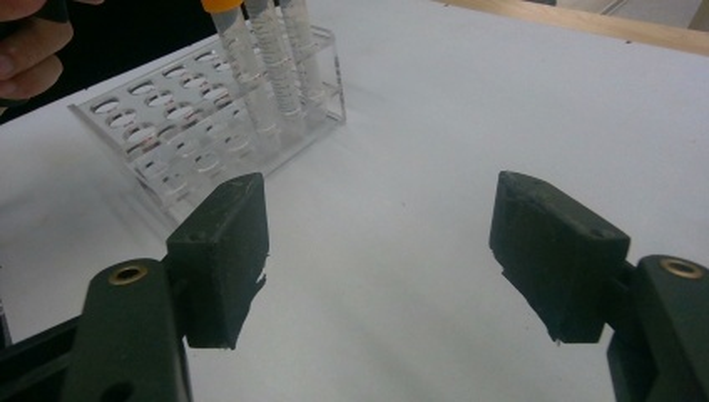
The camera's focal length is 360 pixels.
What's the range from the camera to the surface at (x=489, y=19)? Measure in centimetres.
39.9 centimetres.
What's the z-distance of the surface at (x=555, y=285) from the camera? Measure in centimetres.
7.6 centimetres.
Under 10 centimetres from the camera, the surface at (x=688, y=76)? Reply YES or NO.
NO.
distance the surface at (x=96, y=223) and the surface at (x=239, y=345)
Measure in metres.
0.151 metres.
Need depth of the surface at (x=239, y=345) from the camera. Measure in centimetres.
18.0 centimetres.
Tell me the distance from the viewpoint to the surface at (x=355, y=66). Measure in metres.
0.359 metres.
